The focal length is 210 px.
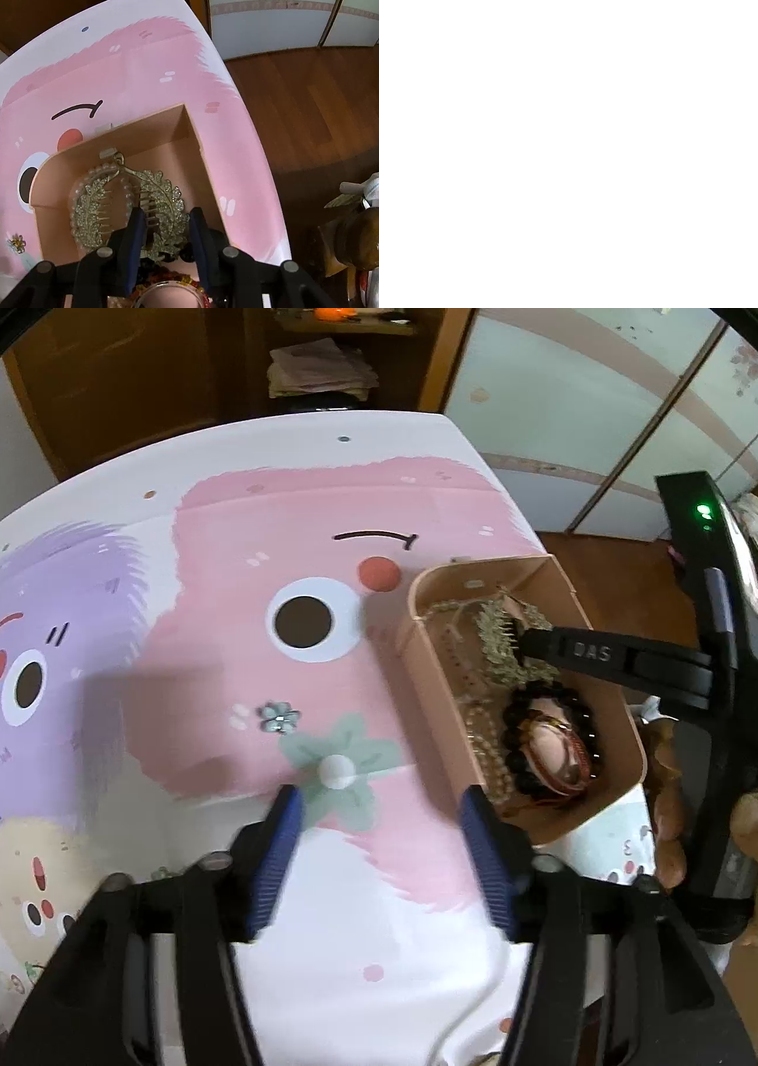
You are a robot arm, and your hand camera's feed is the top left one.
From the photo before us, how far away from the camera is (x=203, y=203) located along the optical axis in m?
0.150

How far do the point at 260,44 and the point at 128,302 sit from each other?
113.9cm

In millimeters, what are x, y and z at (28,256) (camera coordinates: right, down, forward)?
(-170, 110, 147)

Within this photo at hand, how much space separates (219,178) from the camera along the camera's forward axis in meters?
0.158

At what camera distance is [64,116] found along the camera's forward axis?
0.195 m

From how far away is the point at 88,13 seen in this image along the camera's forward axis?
262mm

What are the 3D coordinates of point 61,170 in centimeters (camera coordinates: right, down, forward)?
(-10.2, 1.3, 13.9)

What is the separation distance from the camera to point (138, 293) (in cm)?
11.6

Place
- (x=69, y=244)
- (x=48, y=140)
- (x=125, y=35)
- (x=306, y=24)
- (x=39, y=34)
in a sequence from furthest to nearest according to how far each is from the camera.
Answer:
(x=39, y=34), (x=306, y=24), (x=125, y=35), (x=48, y=140), (x=69, y=244)

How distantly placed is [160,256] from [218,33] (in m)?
0.932

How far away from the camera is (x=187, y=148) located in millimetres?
165

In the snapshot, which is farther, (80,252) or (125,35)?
(125,35)

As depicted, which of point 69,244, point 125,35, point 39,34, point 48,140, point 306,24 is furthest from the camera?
point 39,34

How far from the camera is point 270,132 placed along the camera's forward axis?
867 millimetres

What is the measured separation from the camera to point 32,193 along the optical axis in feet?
0.380

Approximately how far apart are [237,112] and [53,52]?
0.290 metres

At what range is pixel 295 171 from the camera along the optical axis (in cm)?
80.2

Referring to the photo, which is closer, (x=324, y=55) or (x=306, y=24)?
(x=306, y=24)

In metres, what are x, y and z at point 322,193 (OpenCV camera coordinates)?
(0.601, 0.169, 0.761)

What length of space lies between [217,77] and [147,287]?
0.626ft

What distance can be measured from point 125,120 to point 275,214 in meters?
0.155
